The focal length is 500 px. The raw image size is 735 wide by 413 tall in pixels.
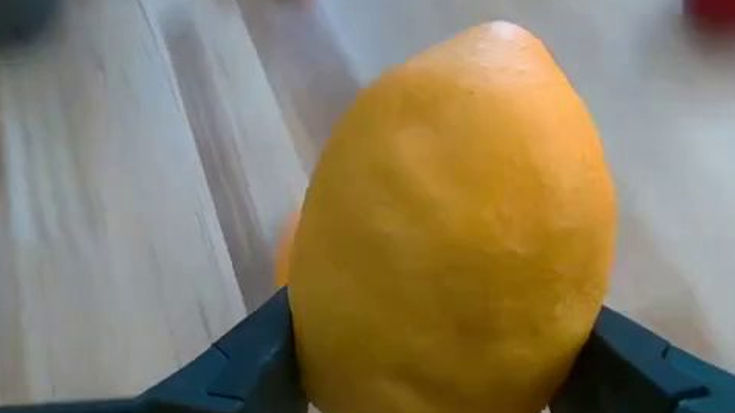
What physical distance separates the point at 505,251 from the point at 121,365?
18.8 centimetres

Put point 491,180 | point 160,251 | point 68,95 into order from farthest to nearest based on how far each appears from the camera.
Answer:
point 68,95, point 160,251, point 491,180

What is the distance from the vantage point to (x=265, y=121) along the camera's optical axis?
255 mm

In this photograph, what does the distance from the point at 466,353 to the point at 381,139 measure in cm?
3.3

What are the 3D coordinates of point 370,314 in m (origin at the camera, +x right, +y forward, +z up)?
(0.001, 0.073, -0.016)

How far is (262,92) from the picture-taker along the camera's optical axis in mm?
264

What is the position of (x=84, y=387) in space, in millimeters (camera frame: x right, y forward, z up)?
(-111, 200, -71)

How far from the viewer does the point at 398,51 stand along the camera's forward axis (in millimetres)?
272

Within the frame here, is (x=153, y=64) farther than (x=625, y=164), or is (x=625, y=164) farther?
(x=153, y=64)

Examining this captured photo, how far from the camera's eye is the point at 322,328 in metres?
0.078

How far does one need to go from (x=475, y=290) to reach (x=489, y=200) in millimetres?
13

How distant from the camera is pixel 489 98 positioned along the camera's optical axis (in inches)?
2.69

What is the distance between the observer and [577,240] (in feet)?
0.227

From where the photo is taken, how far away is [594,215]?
7.1 cm

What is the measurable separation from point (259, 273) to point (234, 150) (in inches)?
2.59

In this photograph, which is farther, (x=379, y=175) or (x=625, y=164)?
(x=625, y=164)

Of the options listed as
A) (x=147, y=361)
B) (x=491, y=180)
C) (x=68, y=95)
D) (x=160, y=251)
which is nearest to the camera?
(x=491, y=180)

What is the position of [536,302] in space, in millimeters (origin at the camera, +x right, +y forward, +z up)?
(24, 70, -14)

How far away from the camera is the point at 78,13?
29.8cm

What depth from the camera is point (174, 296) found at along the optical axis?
0.215 metres

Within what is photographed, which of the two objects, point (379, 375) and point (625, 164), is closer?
point (379, 375)
